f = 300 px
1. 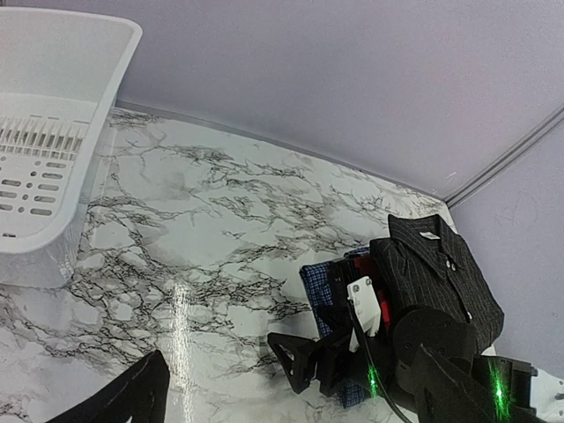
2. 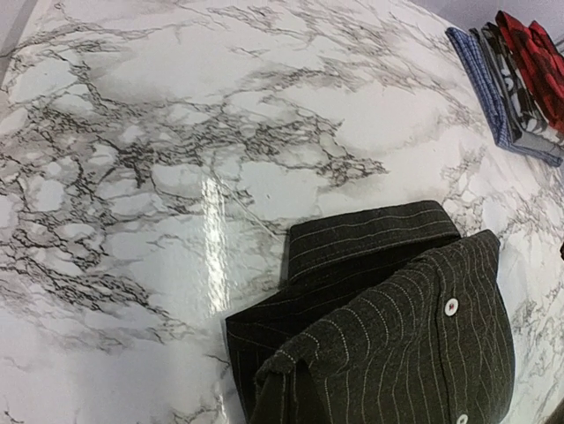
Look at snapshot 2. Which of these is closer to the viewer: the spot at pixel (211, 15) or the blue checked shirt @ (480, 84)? the spot at pixel (211, 15)
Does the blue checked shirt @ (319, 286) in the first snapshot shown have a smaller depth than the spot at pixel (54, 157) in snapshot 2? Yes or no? no
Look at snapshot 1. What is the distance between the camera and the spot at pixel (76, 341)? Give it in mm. 248mm
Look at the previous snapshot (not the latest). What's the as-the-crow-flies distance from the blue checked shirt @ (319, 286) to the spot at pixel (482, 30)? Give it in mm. 539mm
